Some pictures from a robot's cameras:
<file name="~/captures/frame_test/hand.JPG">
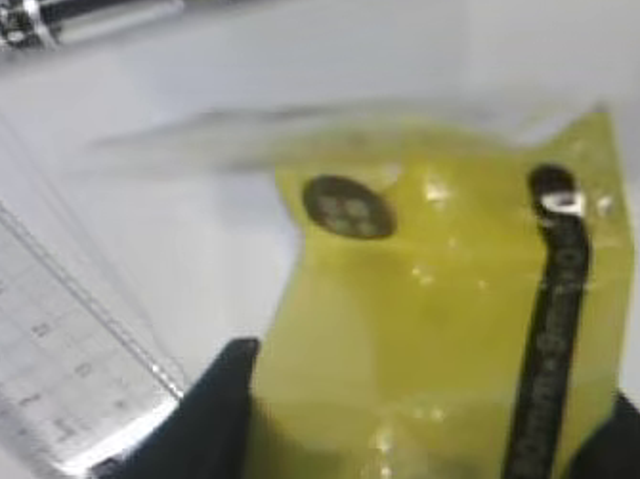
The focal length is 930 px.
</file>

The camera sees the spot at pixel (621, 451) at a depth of 0.087 meters.
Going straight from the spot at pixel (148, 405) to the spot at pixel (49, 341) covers 0.020 meters.
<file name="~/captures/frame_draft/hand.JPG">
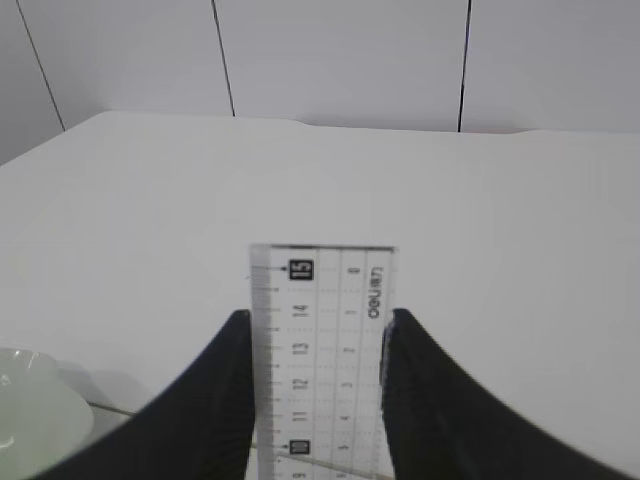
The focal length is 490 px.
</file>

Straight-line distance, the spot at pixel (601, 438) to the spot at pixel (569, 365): 0.063 meters.
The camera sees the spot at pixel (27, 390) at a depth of 0.347 meters.
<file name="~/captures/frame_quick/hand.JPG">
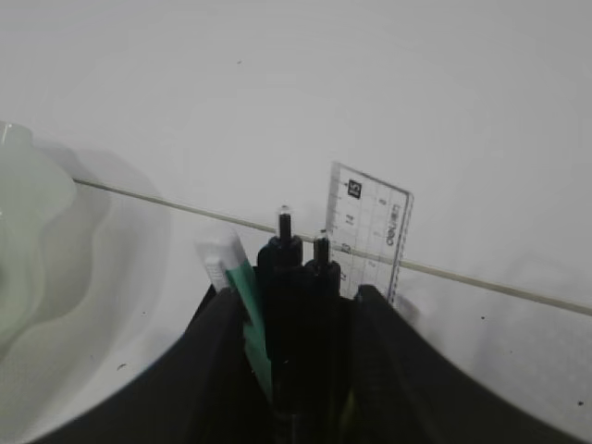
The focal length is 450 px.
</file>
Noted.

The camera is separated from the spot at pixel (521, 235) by 0.283 meters.
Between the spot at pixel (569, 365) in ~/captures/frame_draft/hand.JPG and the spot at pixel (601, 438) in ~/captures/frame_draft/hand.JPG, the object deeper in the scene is the spot at pixel (569, 365) in ~/captures/frame_draft/hand.JPG.
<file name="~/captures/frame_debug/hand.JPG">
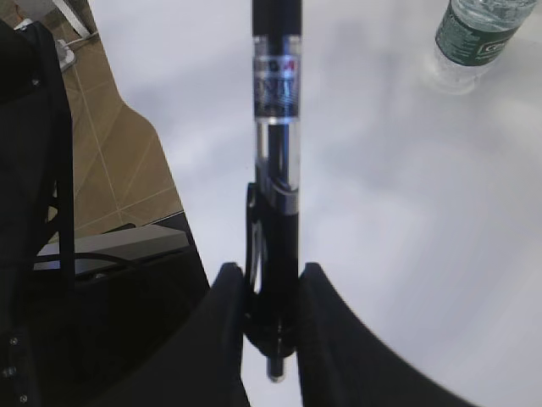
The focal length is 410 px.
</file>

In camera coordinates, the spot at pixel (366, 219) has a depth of 0.384 meters.
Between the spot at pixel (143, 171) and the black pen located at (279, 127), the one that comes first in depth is the black pen located at (279, 127).
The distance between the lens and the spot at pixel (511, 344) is 0.343 meters.
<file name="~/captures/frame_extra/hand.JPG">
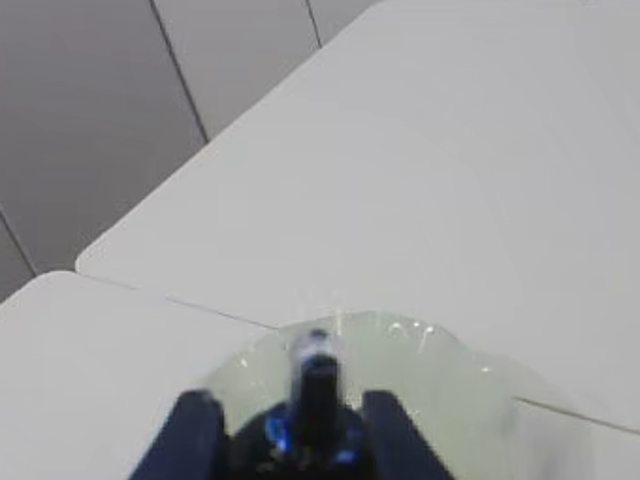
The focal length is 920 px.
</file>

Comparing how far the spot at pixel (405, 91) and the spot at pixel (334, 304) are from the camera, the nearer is the spot at pixel (334, 304).
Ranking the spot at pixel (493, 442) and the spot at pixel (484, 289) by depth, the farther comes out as the spot at pixel (484, 289).
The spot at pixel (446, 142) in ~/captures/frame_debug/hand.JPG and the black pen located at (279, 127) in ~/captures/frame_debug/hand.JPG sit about 0.334 meters from each other.
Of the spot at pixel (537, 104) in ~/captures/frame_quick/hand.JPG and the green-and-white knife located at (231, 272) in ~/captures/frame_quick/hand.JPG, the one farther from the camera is the spot at pixel (537, 104) in ~/captures/frame_quick/hand.JPG.
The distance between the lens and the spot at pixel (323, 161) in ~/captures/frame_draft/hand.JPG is 0.735 meters.
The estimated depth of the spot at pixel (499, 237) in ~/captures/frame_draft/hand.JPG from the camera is 0.535 meters.
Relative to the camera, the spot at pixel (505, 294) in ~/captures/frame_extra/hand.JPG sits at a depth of 0.697 meters.
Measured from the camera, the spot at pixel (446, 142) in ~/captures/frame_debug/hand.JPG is 0.387 meters away.
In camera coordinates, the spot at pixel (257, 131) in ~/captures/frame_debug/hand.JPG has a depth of 0.098 meters.
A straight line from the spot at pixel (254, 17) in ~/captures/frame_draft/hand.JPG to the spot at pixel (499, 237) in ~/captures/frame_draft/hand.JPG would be 0.556 meters long.
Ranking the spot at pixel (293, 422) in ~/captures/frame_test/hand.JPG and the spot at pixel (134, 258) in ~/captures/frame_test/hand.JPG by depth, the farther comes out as the spot at pixel (134, 258) in ~/captures/frame_test/hand.JPG.
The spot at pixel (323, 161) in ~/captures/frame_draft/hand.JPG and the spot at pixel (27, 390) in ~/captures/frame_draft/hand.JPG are 0.487 meters apart.
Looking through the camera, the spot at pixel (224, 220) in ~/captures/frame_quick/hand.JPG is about 0.307 meters away.
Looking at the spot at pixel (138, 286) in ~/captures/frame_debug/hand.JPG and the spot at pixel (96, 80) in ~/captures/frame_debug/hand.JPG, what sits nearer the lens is the spot at pixel (138, 286) in ~/captures/frame_debug/hand.JPG.
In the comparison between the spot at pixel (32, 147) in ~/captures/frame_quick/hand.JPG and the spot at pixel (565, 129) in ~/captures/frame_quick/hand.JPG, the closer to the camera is the spot at pixel (32, 147) in ~/captures/frame_quick/hand.JPG.
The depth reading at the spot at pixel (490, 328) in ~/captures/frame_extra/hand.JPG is 0.672 meters.
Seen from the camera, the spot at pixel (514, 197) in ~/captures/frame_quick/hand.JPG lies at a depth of 0.301 meters.
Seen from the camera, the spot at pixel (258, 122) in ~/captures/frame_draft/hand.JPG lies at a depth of 0.899 meters.
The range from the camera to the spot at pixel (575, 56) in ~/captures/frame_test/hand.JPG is 0.142 meters.
